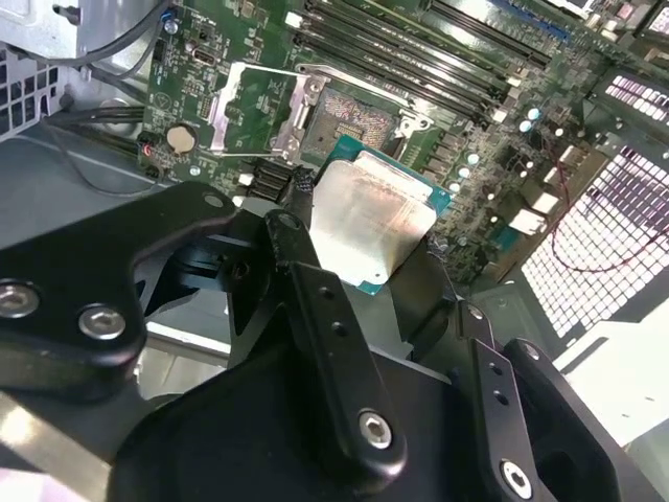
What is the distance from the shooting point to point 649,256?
0.23m

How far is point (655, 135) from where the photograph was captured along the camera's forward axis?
23.8 centimetres

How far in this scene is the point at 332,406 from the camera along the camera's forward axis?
6.2cm

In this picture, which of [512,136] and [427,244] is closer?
[427,244]

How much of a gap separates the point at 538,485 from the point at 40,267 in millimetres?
86

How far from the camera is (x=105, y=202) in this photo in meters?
0.28

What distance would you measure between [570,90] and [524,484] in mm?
296

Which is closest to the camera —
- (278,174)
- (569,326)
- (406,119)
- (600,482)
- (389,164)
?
(600,482)

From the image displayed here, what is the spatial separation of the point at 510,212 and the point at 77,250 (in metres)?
0.31

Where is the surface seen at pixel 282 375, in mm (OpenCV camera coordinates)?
(-9, 22, 72)

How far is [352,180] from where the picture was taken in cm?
13.5

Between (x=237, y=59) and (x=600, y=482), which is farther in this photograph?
(x=237, y=59)

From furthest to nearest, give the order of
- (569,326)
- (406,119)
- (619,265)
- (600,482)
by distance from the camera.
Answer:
(406,119)
(569,326)
(619,265)
(600,482)

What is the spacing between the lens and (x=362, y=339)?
79mm

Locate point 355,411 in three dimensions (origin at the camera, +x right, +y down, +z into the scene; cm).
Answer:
(0.4, 2.4, 6.2)

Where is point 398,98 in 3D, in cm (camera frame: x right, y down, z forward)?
(4.6, -10.5, 28.9)

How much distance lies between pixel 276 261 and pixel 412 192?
0.06m

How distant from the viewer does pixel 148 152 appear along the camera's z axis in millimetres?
296

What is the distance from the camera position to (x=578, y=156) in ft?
0.97

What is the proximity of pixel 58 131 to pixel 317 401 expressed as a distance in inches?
13.40

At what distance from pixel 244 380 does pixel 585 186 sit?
0.30m

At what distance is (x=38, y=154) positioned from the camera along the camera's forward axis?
297mm

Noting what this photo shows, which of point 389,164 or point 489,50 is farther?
point 489,50
